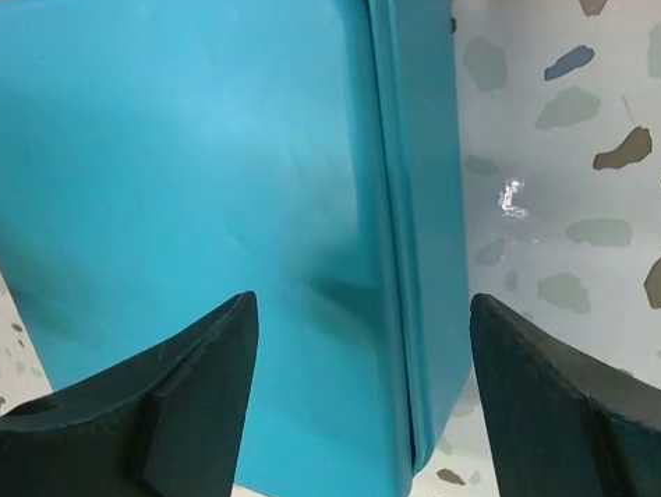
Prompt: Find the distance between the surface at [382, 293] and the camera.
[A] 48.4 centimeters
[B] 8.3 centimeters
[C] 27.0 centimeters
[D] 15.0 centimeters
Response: D

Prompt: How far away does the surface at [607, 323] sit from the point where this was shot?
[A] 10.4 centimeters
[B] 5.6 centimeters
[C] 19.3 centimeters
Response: C

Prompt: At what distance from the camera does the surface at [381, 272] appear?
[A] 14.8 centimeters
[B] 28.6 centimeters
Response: A

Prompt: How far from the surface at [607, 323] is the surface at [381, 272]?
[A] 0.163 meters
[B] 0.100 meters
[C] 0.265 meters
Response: B

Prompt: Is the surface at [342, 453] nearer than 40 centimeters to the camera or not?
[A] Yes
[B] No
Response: A

